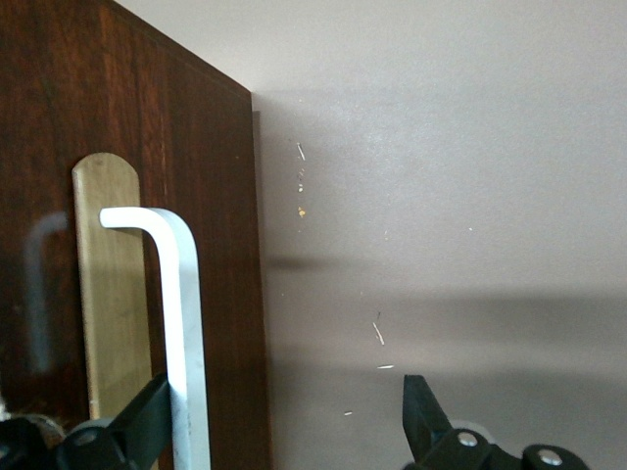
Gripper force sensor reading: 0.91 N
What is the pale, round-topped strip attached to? The dark brown wooden panel
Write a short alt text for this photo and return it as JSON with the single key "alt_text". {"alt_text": "A white handle on a dark wood panel beside a scuffed grey-white surface, with black gripper fingers at the bottom edge."}
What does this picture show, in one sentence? A robot gripper's black fingers are in front of a dark brown wooden panel with a curved white handle, next to a plain pale surface with a few chips and marks.
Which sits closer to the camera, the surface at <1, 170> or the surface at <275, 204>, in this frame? The surface at <1, 170>.
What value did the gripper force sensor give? 0.91 N
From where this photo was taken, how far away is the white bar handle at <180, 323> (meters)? 0.131 m.
